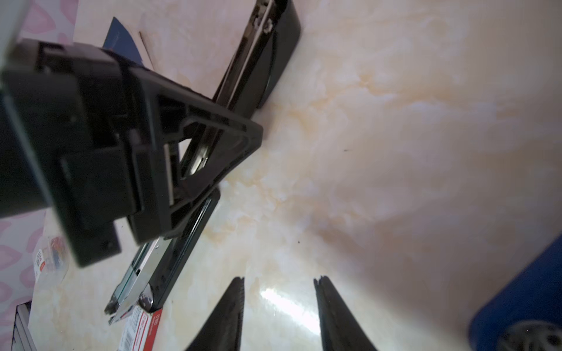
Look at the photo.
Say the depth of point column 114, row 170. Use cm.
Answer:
6.7 centimetres
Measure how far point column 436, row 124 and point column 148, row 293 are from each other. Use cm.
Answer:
26.6 centimetres
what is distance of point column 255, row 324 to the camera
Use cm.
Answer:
14.4 centimetres
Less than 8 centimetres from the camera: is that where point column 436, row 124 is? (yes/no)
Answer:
No
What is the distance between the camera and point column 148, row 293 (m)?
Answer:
0.194 metres
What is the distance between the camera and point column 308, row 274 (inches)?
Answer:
5.0 inches
